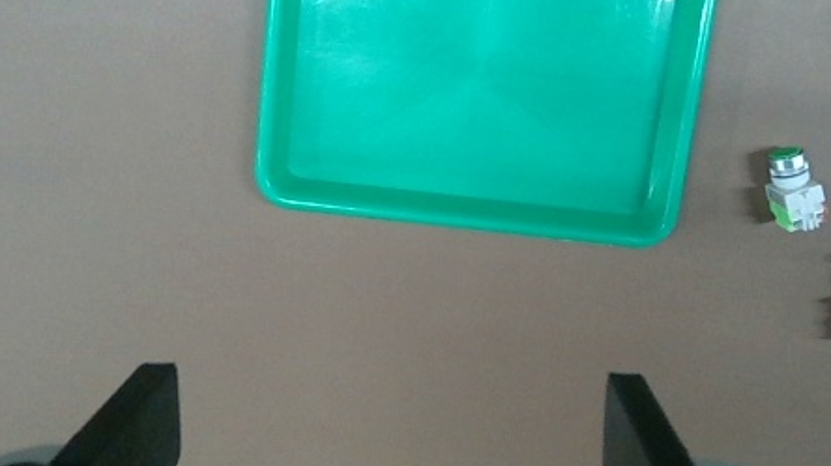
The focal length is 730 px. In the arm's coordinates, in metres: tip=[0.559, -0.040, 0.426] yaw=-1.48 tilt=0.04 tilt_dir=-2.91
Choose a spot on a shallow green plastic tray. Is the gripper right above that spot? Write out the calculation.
Shallow green plastic tray: pixel (483, 62)
Going straight down, the gripper lands at: (422, 148)
Error right in the image ≈ 0.050 m
Error up in the image ≈ 0.069 m
Image right, in the arm's axes = (cos(yaw), sin(yaw)) = (cos(-1.48), sin(-1.48)) = (0.091, -0.996)
Image up, in the arm's axes = (-sin(yaw), cos(yaw)) = (0.996, 0.091)
Move = error right * image right + error up * image up = 0.050 * (0.091, -0.996) + 0.069 * (0.996, 0.091) = (0.073, -0.044) m
Target = tip + move = (0.559, -0.040) + (0.073, -0.044) = (0.632, -0.084) m
Distance to move = sqrt(0.073^2 + (-0.044)^2) = 0.085 m
Lined up (within 0.02 m)? 0.085 >= 0.02, so no
